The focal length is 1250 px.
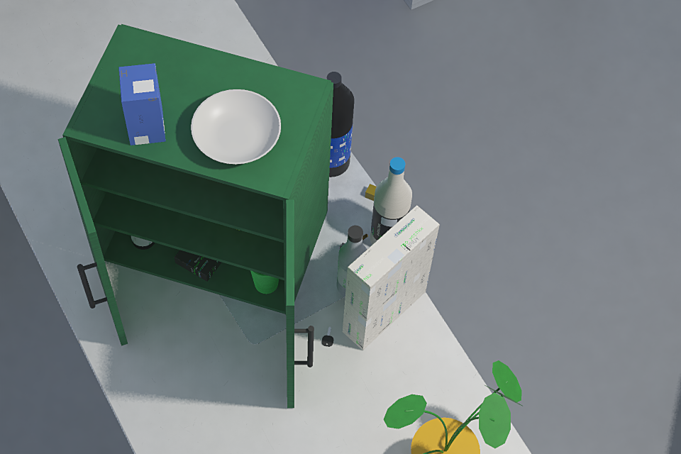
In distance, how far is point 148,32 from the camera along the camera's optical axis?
7.721ft

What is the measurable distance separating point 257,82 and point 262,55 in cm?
63.7

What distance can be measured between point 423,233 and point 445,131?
1.298 meters

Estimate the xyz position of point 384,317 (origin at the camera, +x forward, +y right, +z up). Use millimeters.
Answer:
(2526, 89, -182)

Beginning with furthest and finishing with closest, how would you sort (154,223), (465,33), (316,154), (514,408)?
(465,33) → (514,408) → (154,223) → (316,154)

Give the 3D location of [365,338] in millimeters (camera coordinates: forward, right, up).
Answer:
(2523, 51, -225)

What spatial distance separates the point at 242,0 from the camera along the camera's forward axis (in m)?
3.841

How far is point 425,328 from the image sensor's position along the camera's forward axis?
2.597 meters

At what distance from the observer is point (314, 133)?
2260 mm

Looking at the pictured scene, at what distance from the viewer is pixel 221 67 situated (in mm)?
2319

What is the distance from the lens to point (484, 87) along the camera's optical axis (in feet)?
12.170

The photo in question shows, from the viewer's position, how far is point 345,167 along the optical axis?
108.57 inches

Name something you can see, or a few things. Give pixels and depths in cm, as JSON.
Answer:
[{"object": "box", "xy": [389, 277], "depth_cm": 236.1}]

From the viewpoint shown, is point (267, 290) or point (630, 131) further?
point (630, 131)

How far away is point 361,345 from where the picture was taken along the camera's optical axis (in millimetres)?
2556

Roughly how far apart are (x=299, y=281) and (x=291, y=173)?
447 millimetres

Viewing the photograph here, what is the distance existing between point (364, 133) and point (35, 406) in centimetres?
119.6

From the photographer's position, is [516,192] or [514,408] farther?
[516,192]
